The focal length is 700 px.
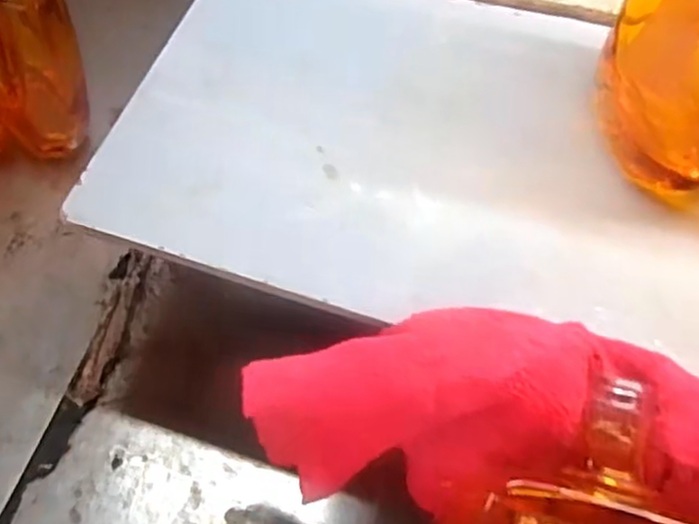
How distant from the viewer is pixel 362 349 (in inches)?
11.45

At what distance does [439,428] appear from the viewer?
291 mm

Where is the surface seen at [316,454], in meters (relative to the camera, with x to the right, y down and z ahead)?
(-0.017, 0.083, 0.315)

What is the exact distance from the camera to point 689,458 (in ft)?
0.919

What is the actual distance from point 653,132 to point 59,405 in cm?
34.2

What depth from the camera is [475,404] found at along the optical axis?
0.924 ft

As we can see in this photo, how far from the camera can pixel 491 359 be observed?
0.278 meters

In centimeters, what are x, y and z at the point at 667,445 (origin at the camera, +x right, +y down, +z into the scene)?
(10.9, 6.4, 28.3)

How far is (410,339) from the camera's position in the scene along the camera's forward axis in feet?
0.932

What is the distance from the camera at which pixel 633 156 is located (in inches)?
14.97

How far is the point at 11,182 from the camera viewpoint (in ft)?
1.547

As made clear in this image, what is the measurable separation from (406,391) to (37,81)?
0.336m

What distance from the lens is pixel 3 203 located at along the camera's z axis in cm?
46.0

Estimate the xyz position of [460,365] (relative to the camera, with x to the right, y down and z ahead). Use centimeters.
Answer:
(3.8, 3.7, 27.8)
